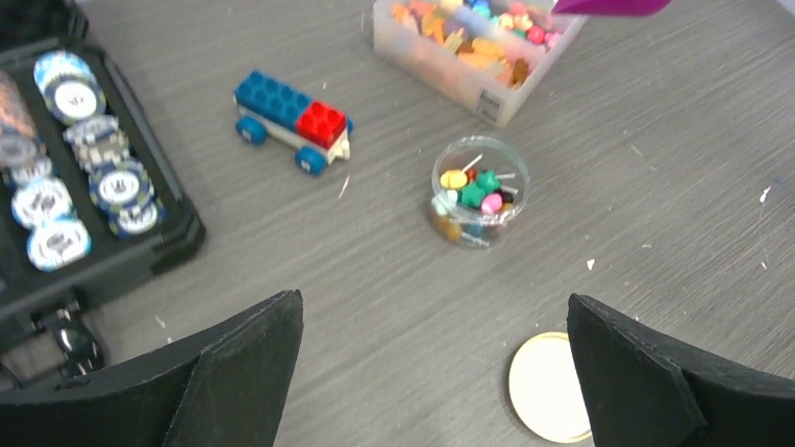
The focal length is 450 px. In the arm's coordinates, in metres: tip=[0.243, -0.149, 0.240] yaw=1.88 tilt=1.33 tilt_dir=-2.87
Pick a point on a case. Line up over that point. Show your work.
Case: pixel (47, 299)
Where the gripper would land: (400, 398)
Gap right in the picture ≈ -0.241 m
Gap up in the picture ≈ 0.052 m
Picture right, in the arm's axes = (cos(yaw), sin(yaw)) = (cos(1.88), sin(1.88)) = (-0.304, 0.953)
Picture up, in the arm's axes = (-sin(yaw), cos(yaw)) = (-0.953, -0.304)
Move = gap right × picture right + gap up × picture up = -0.241 × (-0.304, 0.953) + 0.052 × (-0.953, -0.304) = (0.024, -0.245) m
Target = tip + move = (0.243, -0.149) + (0.024, -0.245) = (0.267, -0.394) m
Length of the move = √(0.024² + (-0.245)²) = 0.246 m
Already lined up (within 0.02 m)? 0.246 ≥ 0.02, so no
